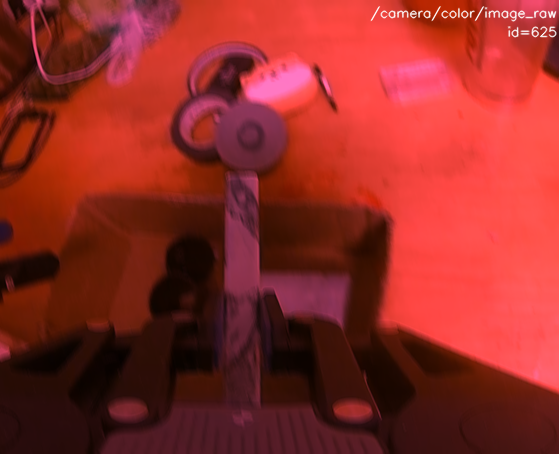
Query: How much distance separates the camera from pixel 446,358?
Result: 0.078 metres
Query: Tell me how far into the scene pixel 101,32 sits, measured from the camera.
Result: 0.479 metres
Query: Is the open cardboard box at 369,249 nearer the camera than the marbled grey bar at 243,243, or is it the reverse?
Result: the marbled grey bar
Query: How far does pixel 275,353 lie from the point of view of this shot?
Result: 0.094 metres
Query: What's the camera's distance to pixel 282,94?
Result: 0.319 metres
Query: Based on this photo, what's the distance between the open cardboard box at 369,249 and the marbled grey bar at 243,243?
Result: 0.150 metres
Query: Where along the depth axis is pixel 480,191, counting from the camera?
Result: 0.276 metres
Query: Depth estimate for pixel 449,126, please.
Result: 0.306 metres
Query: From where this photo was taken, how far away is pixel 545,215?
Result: 0.253 metres
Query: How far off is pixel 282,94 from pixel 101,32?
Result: 0.359 metres
